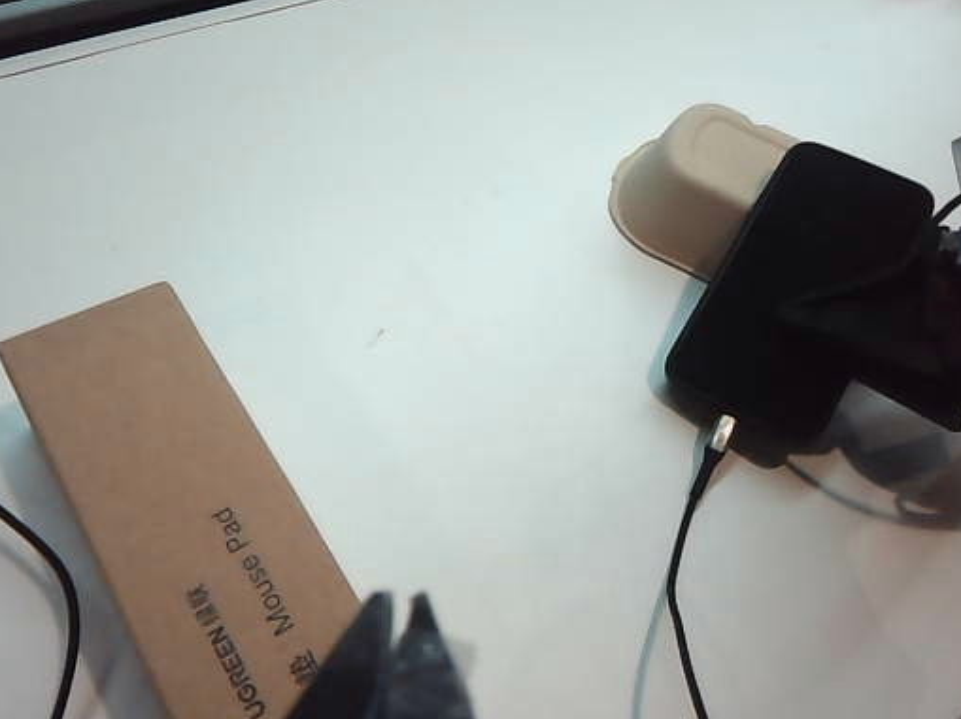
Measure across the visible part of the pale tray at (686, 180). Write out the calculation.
Actual span ≈ 10.3 cm
Opposite edges: (643, 253), (734, 111)
Apparent span = sqrt((734 - 643)^2 + (253 - 111)^2) = 169 px
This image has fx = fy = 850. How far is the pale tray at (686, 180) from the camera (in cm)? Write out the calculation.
Depth = focal length * actual span / apparent span = 850 * 10.3 / 169 = 51.8 cm
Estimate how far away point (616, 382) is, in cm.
44.3
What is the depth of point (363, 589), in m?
0.353
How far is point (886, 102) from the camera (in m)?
0.650
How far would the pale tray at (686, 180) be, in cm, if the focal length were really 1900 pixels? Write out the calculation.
Depth = focal length * actual span / apparent span = 1900 * 10.3 / 169 = 115.8 cm
